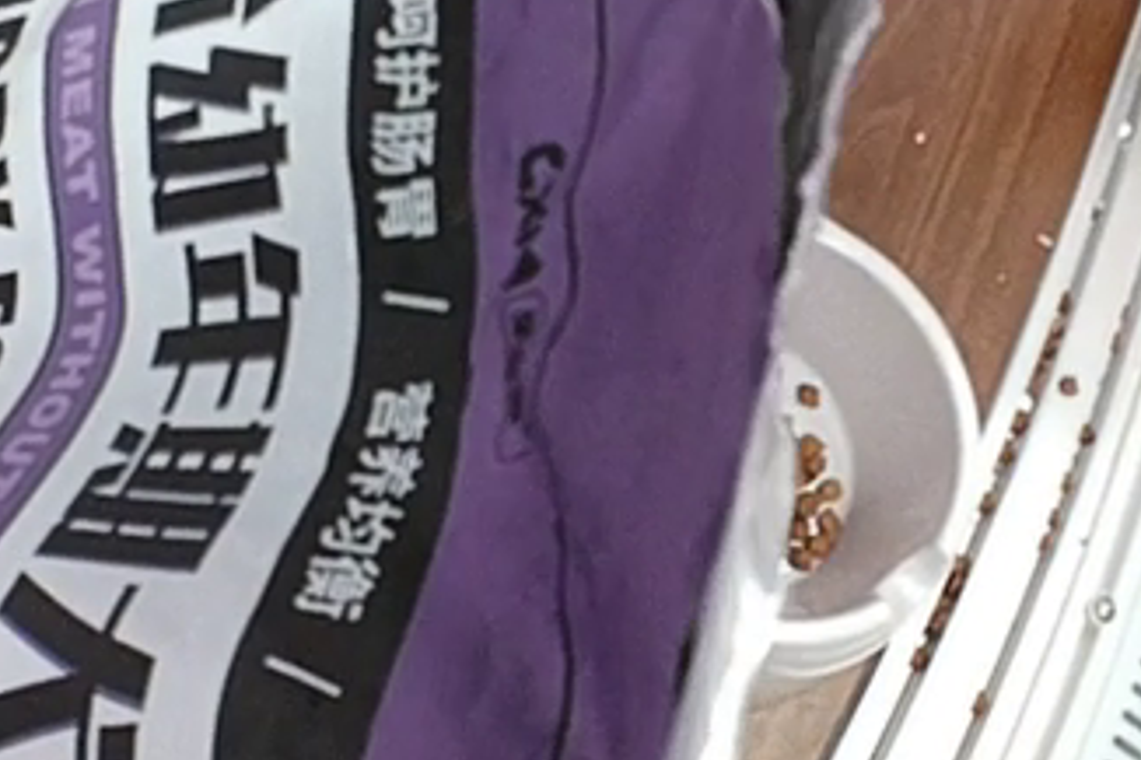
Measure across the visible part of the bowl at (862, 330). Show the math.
Actual size ≈ 12.7 cm
Opposite edges: (866, 661), (886, 259)
Size in the image = √((886 − 866)² + (661 − 259)²) = 402 px
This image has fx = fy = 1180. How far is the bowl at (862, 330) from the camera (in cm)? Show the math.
Depth = focal length × actual size ÷ size in the image = 1180 × 12.7 ÷ 402 = 37.3 cm
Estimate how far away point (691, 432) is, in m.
0.092
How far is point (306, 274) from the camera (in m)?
0.148
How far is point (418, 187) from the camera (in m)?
0.147
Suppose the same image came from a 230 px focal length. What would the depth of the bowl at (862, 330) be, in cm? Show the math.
Depth = focal length × actual size ÷ size in the image = 230 × 12.7 ÷ 402 = 7.3 cm
